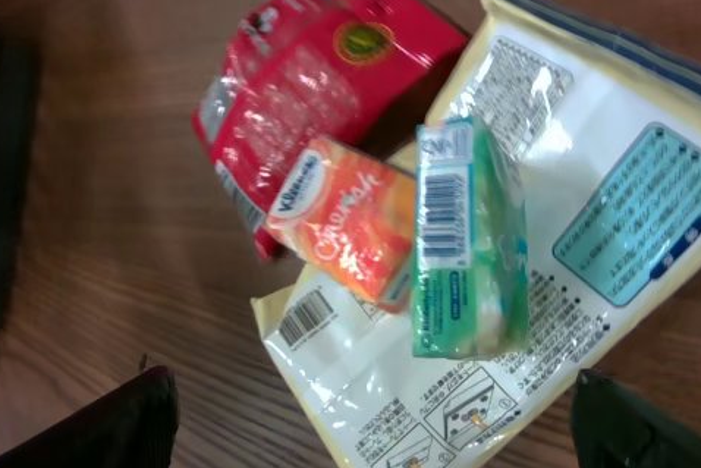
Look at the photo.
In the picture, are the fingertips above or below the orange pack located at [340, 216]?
below

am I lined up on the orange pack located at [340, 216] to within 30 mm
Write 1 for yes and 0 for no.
1

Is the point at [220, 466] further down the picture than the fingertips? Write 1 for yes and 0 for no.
1

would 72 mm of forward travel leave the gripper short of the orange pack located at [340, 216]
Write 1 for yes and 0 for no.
1

